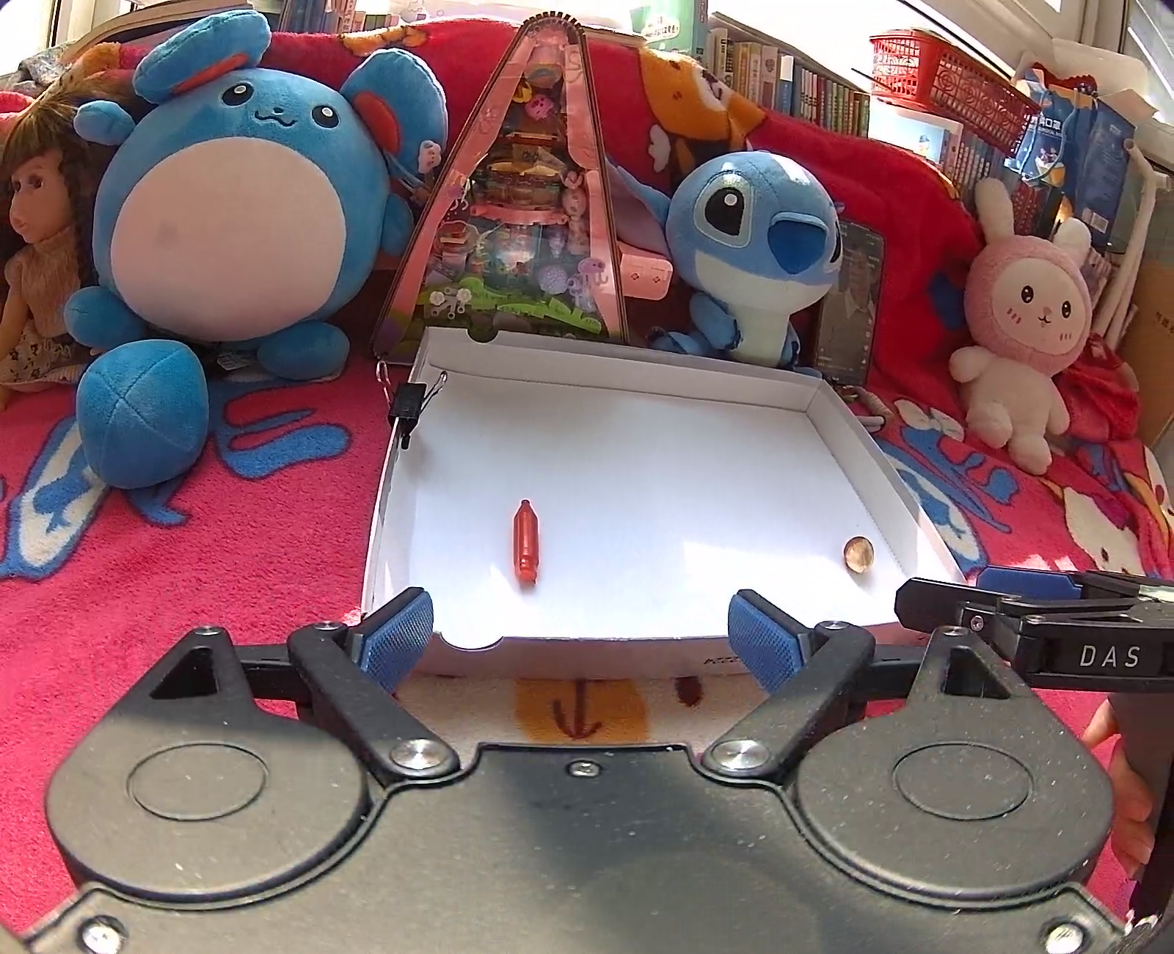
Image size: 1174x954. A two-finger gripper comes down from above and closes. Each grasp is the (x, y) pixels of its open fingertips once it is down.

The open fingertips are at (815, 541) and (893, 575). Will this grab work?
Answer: Yes

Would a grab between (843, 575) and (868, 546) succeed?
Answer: Yes

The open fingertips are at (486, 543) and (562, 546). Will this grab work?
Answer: Yes

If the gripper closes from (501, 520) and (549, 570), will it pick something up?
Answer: No

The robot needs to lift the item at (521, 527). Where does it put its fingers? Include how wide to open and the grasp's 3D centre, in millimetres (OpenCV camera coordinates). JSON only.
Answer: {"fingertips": [[489, 541], [558, 547]], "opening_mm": 33, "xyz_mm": [-27, 39, 253]}

